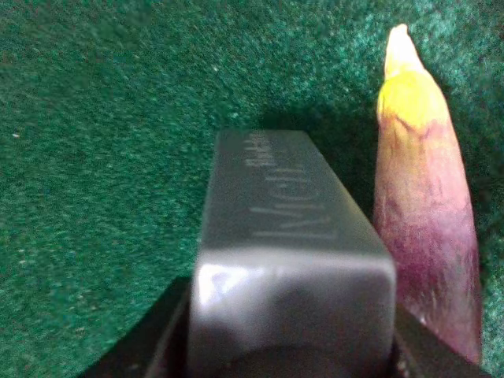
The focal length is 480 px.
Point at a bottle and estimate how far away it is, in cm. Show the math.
Location: (290, 236)
Opposite edges: (198, 253), (388, 253)
Span in pixels = 388 − 198 = 190 px
True span ≈ 3.2 cm
Depth = focal length × true span / span in pixels = 480 × 3.2 / 190 = 8.1 cm
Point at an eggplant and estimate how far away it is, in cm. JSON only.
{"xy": [426, 227], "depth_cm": 15.0}
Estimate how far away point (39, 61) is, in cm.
17.2
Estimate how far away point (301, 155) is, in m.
0.138
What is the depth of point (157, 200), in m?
0.179
